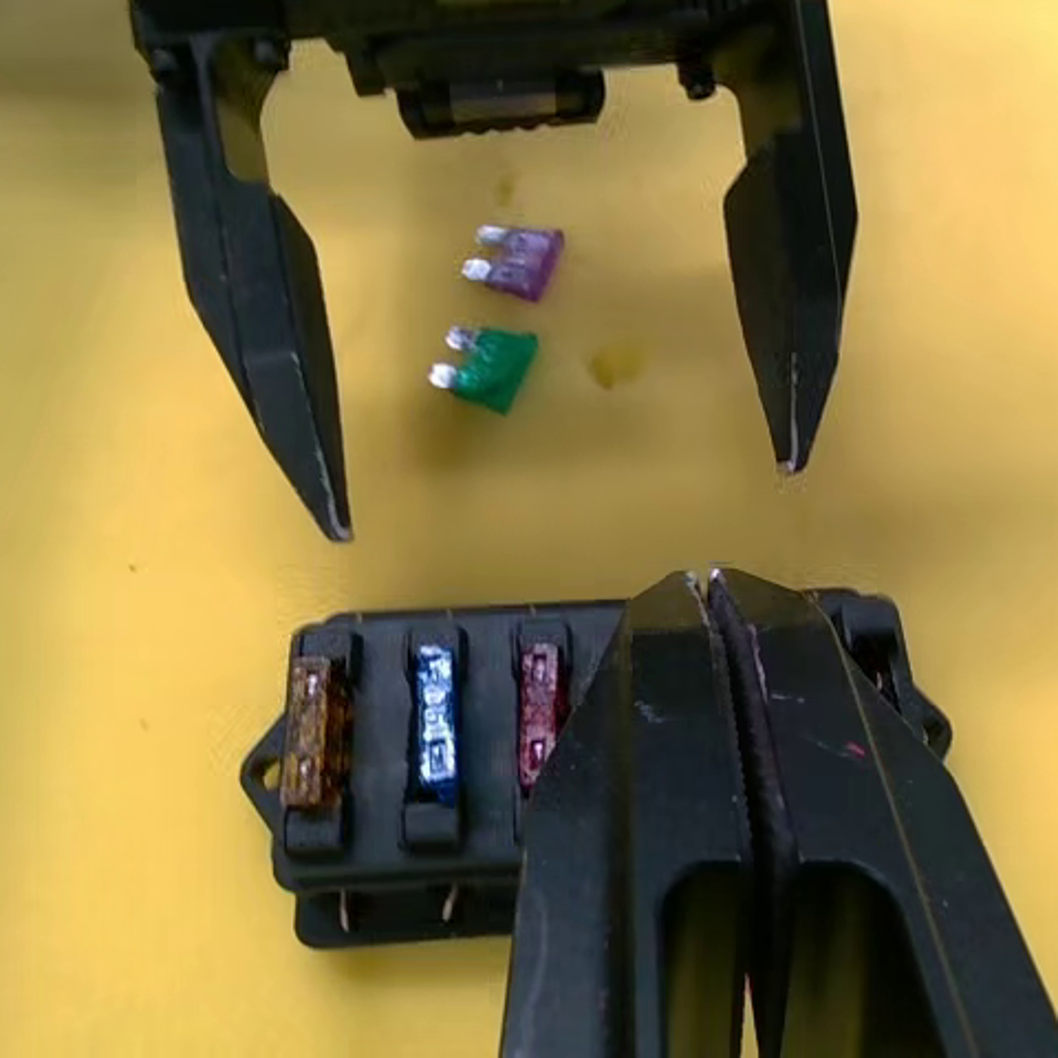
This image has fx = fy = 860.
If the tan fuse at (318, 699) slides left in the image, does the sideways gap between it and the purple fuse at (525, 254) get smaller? No
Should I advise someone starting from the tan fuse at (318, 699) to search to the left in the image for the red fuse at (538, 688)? No
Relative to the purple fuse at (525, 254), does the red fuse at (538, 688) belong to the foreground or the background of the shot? The foreground
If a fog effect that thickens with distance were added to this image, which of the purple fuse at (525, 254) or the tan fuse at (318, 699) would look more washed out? The purple fuse
